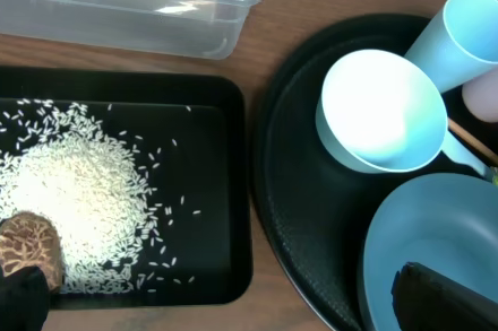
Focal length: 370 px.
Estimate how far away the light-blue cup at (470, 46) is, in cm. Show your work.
True size ≈ 6.6 cm
Edge pixels: (437, 13), (492, 68)
Apparent size = sqrt((492 - 437)^2 + (68 - 13)^2) = 78 px
Distance from the camera = focal length * true size / apparent size = 370 * 6.6 / 78 = 31.3 cm
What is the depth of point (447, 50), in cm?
32.1
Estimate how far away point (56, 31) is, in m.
0.340
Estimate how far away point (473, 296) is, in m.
0.075
